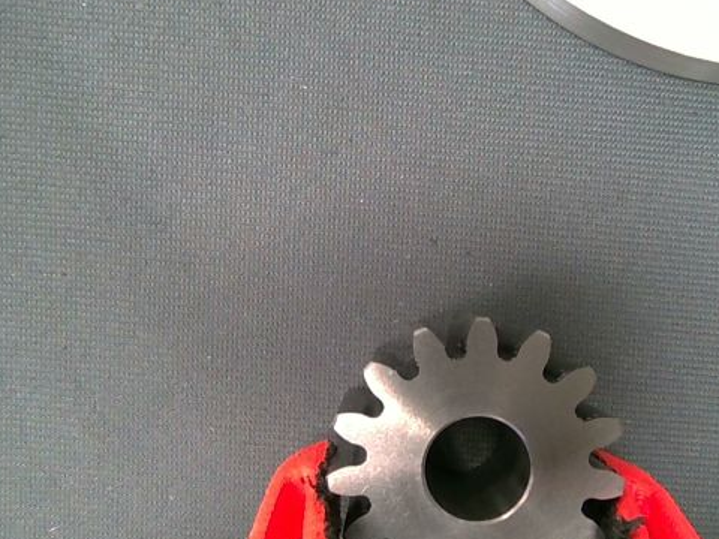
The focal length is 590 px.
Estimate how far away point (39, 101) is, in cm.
9.5
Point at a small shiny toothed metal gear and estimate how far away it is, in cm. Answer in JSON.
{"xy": [489, 523], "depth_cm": 8.1}
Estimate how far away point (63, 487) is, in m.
0.10
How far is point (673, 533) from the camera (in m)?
0.07
